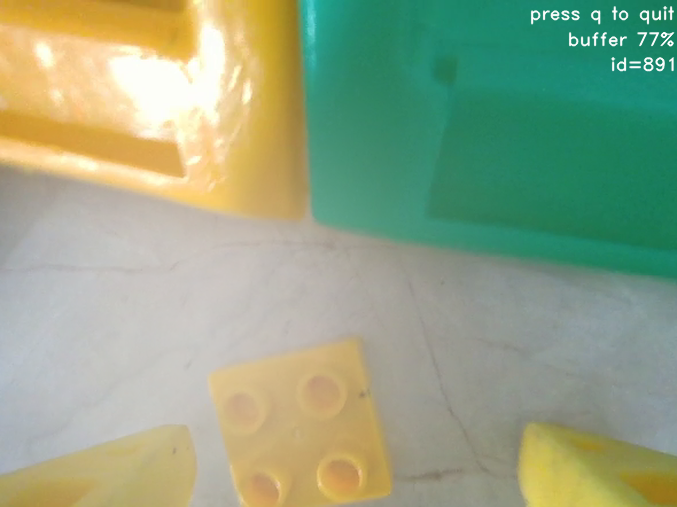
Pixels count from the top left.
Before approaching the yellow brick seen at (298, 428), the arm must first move 1 cm left and 1 cm up.
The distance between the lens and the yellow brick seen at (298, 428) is 9 cm.
